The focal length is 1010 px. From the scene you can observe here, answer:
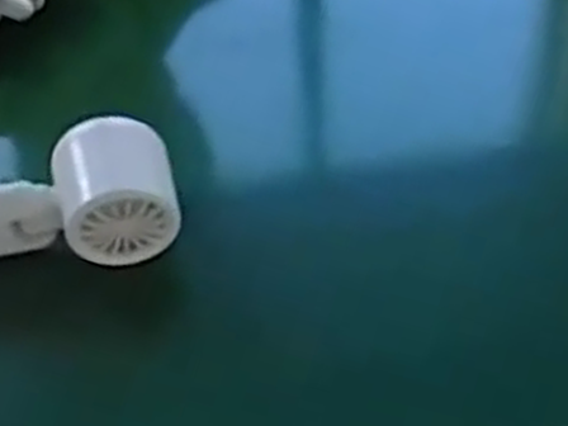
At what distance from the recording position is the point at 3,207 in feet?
1.691

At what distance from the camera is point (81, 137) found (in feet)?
1.725

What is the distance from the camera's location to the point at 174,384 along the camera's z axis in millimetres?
513

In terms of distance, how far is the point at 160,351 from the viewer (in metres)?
0.521

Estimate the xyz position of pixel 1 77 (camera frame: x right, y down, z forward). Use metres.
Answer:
(-0.175, -0.084, 0.674)

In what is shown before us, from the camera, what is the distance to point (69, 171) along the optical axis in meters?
0.518

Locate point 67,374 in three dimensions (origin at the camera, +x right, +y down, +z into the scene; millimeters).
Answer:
(-105, 80, 512)

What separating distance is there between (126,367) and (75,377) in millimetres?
24

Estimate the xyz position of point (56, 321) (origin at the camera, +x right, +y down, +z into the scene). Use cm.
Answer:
(-11.2, 5.5, 52.2)

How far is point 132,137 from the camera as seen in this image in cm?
53.4

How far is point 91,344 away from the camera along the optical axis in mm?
519

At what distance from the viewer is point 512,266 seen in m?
0.635

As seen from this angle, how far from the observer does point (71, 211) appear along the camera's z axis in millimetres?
508
